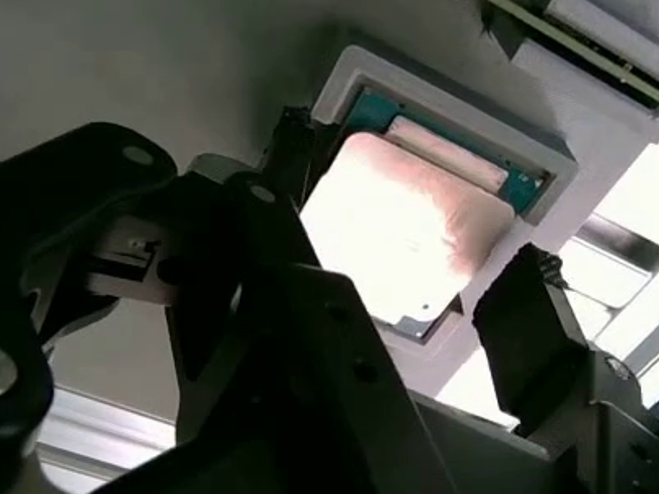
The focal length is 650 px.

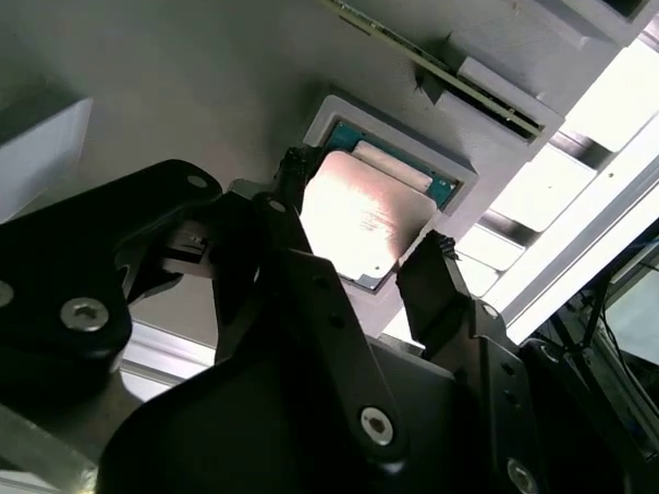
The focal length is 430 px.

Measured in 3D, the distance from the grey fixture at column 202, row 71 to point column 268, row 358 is 10.2 cm.
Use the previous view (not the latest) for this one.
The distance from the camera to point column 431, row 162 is 13.7 cm.
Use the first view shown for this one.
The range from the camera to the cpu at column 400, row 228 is 14.5 cm.
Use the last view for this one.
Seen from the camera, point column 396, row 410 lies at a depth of 6.7 cm.
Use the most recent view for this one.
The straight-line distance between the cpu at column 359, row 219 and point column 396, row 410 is 8.9 cm.
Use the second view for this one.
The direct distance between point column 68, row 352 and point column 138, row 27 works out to 11.1 cm.
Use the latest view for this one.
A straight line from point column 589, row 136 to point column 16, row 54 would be 19.6 cm long.
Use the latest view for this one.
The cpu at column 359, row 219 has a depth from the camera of 14.9 cm.
